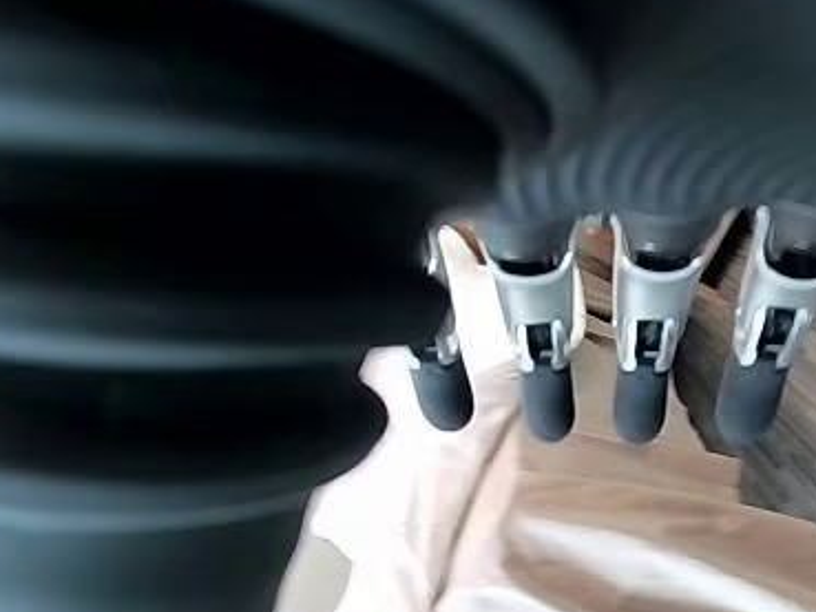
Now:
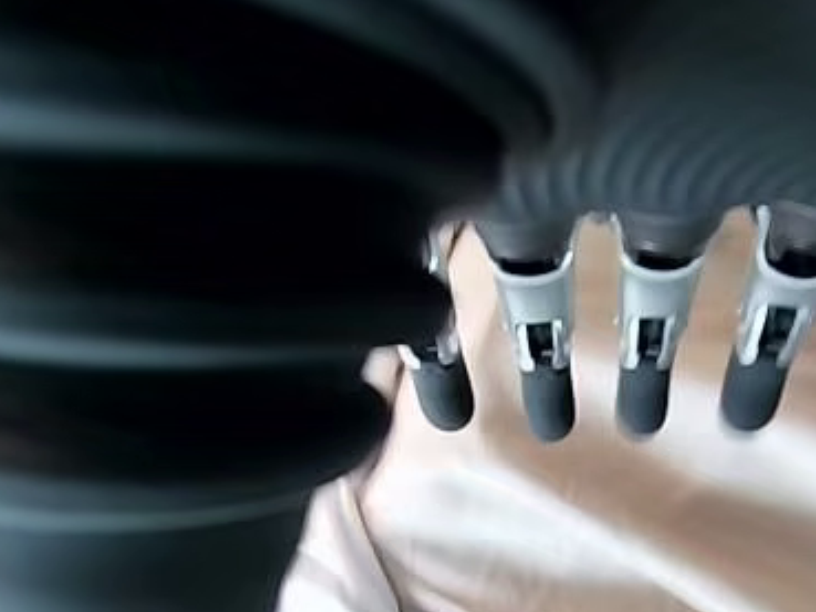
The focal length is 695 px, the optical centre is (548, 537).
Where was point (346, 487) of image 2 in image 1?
[423, 604]
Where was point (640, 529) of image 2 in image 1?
out of view
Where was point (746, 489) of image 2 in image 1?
[654, 592]
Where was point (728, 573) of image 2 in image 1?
out of view
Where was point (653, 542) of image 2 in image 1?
out of view
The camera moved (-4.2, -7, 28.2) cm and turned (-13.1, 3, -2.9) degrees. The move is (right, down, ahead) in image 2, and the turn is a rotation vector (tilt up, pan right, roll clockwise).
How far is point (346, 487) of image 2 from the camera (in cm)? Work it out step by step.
Match in image 1: (423, 604)
Lens distortion: small
Corrected for the turn = (423, 604) rotated by (13.1, -3, 2.9) degrees = (385, 437)
Shift in y = 437 - 487 = -50 px
Pixels from centre = 437 - 537 = -100 px
Depth = (focal length × move down - pixels from centre × move ahead) / shift = (695 × (-7) - (-100) × 28.2) / (-50) = (-4865 - (-2820)) / (-50) = -2045 / (-50) = 40.9 cm
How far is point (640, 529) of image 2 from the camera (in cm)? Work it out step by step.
Match in image 1: out of view, so can't triangulate
Depth ≈ 38.6 cm
